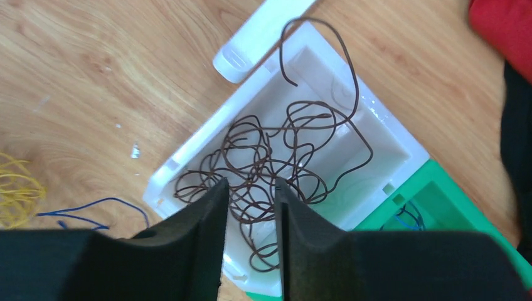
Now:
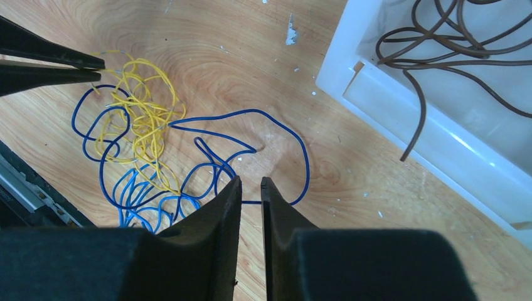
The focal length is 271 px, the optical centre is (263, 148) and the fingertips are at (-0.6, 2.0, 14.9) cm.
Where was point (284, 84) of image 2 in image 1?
[128, 182]
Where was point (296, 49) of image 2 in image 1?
[137, 161]
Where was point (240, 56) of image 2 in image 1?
[97, 158]
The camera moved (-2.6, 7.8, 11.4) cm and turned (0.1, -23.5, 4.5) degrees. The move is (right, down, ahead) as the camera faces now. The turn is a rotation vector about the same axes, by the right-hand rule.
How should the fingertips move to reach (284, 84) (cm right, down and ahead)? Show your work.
Same point in image 1: (128, 182)
Lens distortion: small
Without the rotation = (128, 182) rotated by (-0.1, 23.5, -4.5) degrees = (251, 184)
Shift in y = 184 - 84 = 100 px
Pixels from centre = 184 - 148 = 36 px
Depth = (focal length * move down - pixels from centre * move ahead) / shift = (271 * 7.8 - 36 * 11.4) / 100 = (2113.8 - 410.4) / 100 = 1703.4 / 100 = 17.0 cm
Right of the camera = (x - centre x) * depth / focal length = (284 - 263) * 17.0 / 271 = 1.3 cm
Down from the camera = (y - centre y) * depth / focal length = (84 - 148) * 17.0 / 271 = -4.0 cm
From the fingertips = (right, down, depth) - fingertips = (1.3, -4.0, 17.0) - (-0.6, 2.0, 14.9) = (1.9, -6.0, 2.1) cm
If I closed now, would that point be between the fingertips? no
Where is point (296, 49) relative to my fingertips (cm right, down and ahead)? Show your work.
Same point in image 1: (137, 161)
Lens distortion: small
Without the rotation = (137, 161) rotated by (-0.1, 23.5, -4.5) degrees = (257, 165)
Shift in y = 165 - 49 = 116 px
Pixels from centre = 165 - 148 = 17 px
Depth = (focal length * move down - pixels from centre * move ahead) / shift = (271 * 7.8 - 17 * 11.4) / 116 = (2113.8 - 193.8) / 116 = 1920 / 116 = 16.6 cm
Right of the camera = (x - centre x) * depth / focal length = (296 - 263) * 16.6 / 271 = 2.0 cm
Down from the camera = (y - centre y) * depth / focal length = (49 - 148) * 16.6 / 271 = -6.1 cm
From the fingertips = (right, down, depth) - fingertips = (2.0, -6.1, 16.6) - (-0.6, 2.0, 14.9) = (2.6, -8.1, 1.7) cm
If I closed now, would that point be between the fingertips? no
